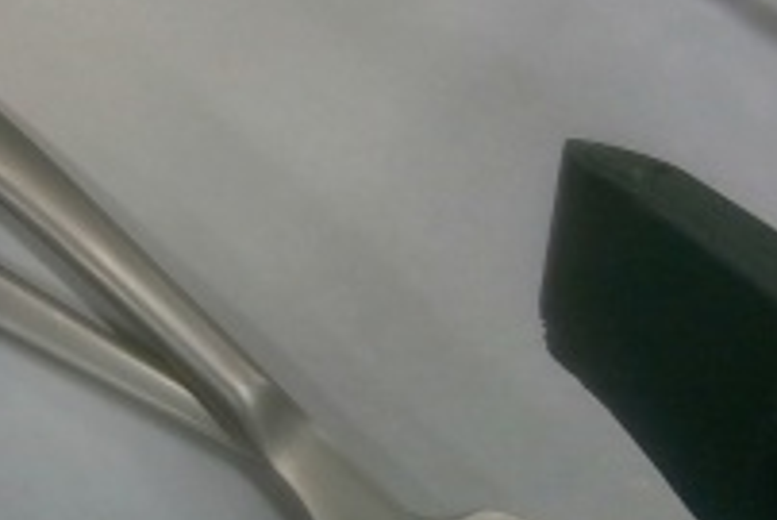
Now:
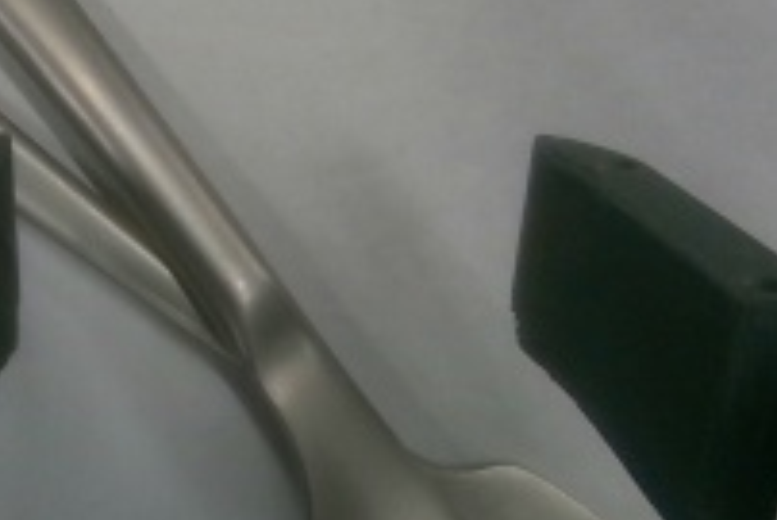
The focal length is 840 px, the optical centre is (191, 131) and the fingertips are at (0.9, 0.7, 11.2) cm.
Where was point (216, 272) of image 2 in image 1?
[224, 383]
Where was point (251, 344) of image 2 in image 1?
[261, 436]
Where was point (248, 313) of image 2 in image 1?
[253, 411]
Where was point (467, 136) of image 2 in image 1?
[400, 250]
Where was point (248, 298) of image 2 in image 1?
[251, 399]
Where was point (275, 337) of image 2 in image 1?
[278, 425]
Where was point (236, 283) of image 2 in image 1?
[240, 388]
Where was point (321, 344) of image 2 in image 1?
[315, 427]
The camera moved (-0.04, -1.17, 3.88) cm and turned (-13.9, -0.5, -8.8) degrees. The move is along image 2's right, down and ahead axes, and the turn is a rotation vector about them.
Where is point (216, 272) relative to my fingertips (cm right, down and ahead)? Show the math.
In image 1: (224, 383)
Lens distortion: small
With the camera's turn undone = (224, 383) rotated by (13.9, 0.5, 8.8) degrees = (208, 175)
Disparity in y = 175 - 272 = -97 px
Pixels from centre = 175 - 131 = 44 px
Depth = (focal length × move down - pixels from centre × move ahead) / disparity = (840 × (-1.17) - 44 × 3.88) / (-97) = (-982.8 - 170.72) / (-97) = -1153.52 / (-97) = 11.9 cm
Right of the camera = (x - centre x) × depth / focal length = (216 - 191) × 11.9 / 840 = 0.4 cm
Down from the camera = (y - centre y) × depth / focal length = (272 - 131) × 11.9 / 840 = 2.0 cm
From the fingertips = (right, down, depth) - fingertips = (0.4, 2.0, 11.9) - (0.9, 0.7, 11.2) = (-0.5, 1.3, 0.7) cm
Between the fingers? maybe
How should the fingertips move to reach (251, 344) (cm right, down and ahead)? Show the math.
In image 1: (261, 436)
Lens distortion: small
With the camera's turn undone = (261, 436) rotated by (13.9, 0.5, 8.8) degrees = (235, 228)
Disparity in y = 228 - 344 = -116 px
Pixels from centre = 228 - 131 = 97 px
Depth = (focal length × move down - pixels from centre × move ahead) / disparity = (840 × (-1.17) - 97 × 3.88) / (-116) = (-982.8 - 376.36) / (-116) = -1359.16 / (-116) = 11.7 cm
Right of the camera = (x - centre x) × depth / focal length = (251 - 191) × 11.7 / 840 = 0.8 cm
Down from the camera = (y - centre y) × depth / focal length = (344 - 131) × 11.7 / 840 = 3.0 cm
From the fingertips = (right, down, depth) - fingertips = (0.8, 3.0, 11.7) - (0.9, 0.7, 11.2) = (-0.1, 2.3, 0.5) cm
Between the fingers? no
